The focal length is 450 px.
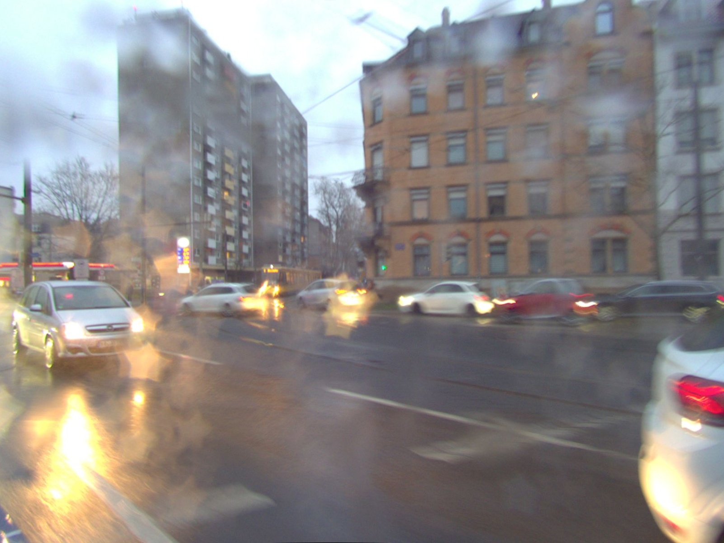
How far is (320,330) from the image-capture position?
47.7 ft

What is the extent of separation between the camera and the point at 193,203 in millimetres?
69145

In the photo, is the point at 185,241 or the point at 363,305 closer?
the point at 363,305

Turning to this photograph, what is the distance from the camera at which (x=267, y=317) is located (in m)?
20.4

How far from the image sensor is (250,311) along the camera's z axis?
63.7 feet

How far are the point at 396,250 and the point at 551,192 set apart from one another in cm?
982

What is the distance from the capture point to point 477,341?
1112 cm

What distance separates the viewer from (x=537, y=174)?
2807 cm

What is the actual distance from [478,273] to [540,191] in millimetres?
6088

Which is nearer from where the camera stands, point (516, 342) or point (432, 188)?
point (516, 342)

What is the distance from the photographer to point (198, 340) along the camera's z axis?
12.6 meters

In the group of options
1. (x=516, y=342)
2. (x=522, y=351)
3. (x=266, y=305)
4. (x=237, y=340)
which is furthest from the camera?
(x=266, y=305)

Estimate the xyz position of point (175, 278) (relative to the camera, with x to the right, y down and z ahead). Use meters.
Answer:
(-28.93, 1.08, 68.40)

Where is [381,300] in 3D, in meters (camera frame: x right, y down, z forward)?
(1.29, 1.93, 30.86)

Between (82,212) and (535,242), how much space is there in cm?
4883

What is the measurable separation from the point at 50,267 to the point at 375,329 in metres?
62.5

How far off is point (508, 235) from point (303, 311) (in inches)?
528

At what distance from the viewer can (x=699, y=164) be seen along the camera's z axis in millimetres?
26421

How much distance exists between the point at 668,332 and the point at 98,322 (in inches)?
366

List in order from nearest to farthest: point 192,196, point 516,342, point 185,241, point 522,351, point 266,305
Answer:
1. point 522,351
2. point 516,342
3. point 266,305
4. point 185,241
5. point 192,196

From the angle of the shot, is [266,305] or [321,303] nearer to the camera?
[266,305]

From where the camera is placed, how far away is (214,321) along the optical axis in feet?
65.4

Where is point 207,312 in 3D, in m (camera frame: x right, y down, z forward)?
(-7.14, 1.84, 20.37)
